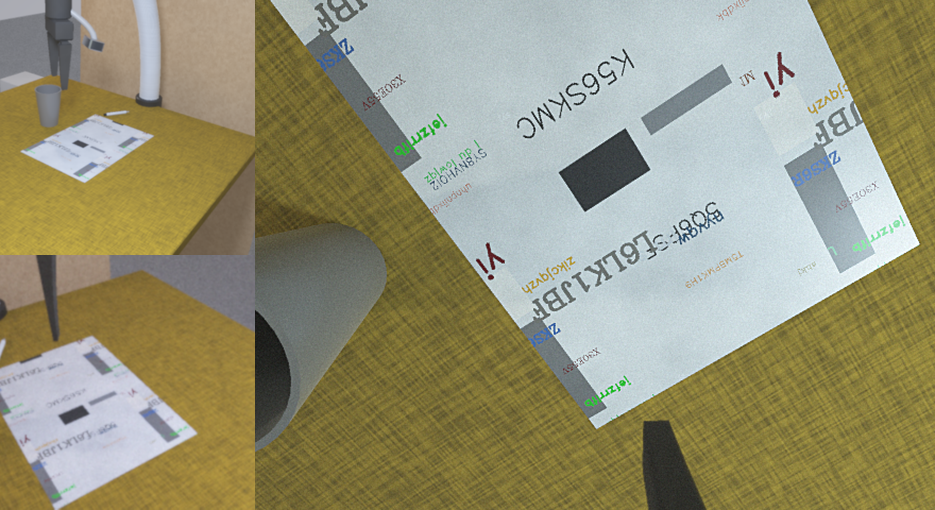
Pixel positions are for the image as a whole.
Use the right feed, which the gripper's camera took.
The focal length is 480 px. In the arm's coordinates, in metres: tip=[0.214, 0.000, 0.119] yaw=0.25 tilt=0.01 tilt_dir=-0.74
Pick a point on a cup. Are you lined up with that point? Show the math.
Cup: pixel (306, 312)
Going straight down, the gripper lands at: (514, 252)
Gap right in the image ≈ -0.062 m
Gap up in the image ≈ 0.004 m
Image right, in the arm's axes = (cos(yaw), sin(yaw)) = (cos(0.25), sin(0.25)) = (0.969, 0.247)
Image up, in the arm's axes = (-sin(yaw), cos(yaw)) = (-0.247, 0.969)
Move = gap right × image right + gap up × image up = -0.062 × (0.969, 0.247) + 0.004 × (-0.247, 0.969) = (-0.061, -0.011) m
New position = tip + move = (0.214, 0.000) + (-0.061, -0.011) = (0.153, -0.011) m
Distance to move = √((-0.061)² + (-0.011)²) = 0.062 m
Lined up (within 0.02 m)? 0.062 ≥ 0.02, so no
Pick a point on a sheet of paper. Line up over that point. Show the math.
Sheet of paper: pixel (622, 167)
Going straight down, the gripper lands at: (514, 252)
Gap right in the image ≈ 0.058 m
Gap up in the image ≈ 0.045 m
Image right, in the arm's axes = (cos(yaw), sin(yaw)) = (cos(0.25), sin(0.25)) = (0.969, 0.247)
Image up, in the arm's axes = (-sin(yaw), cos(yaw)) = (-0.247, 0.969)
Move = gap right × image right + gap up × image up = 0.058 × (0.969, 0.247) + 0.045 × (-0.247, 0.969) = (0.045, 0.058) m
New position = tip + move = (0.214, 0.000) + (0.045, 0.058) = (0.259, 0.058) m
Distance to move = √(0.045² + 0.058²) = 0.073 m
Lined up before moving (within 0.02 m)? 0.073 ≥ 0.02, so no
